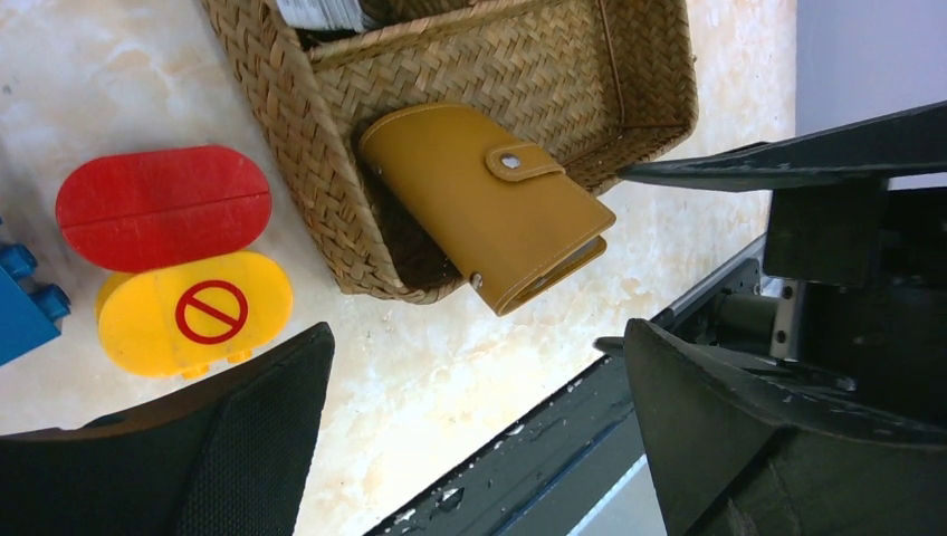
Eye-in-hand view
card holder in frame ... Yes.
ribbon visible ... No.
sensor-to-woven tray near (537, 67) distance (cm) ... 30.4
